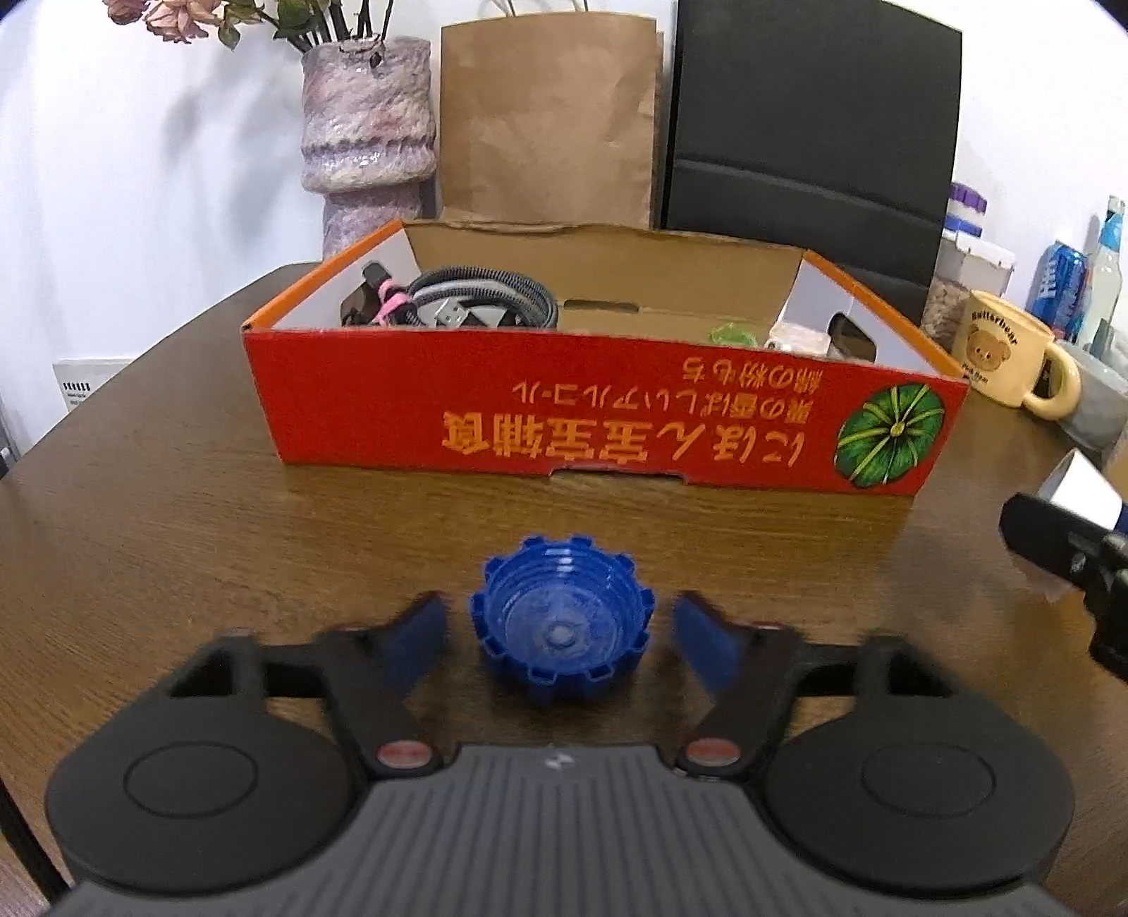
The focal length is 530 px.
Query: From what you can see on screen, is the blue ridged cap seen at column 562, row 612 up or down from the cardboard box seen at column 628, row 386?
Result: down
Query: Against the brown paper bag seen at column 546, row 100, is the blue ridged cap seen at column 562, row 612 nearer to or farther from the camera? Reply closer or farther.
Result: closer
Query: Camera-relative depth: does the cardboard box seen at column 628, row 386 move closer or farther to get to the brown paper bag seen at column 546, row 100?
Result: farther
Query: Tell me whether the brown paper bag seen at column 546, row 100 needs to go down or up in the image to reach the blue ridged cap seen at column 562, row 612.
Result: down
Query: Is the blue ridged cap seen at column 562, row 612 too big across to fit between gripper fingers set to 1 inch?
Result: yes
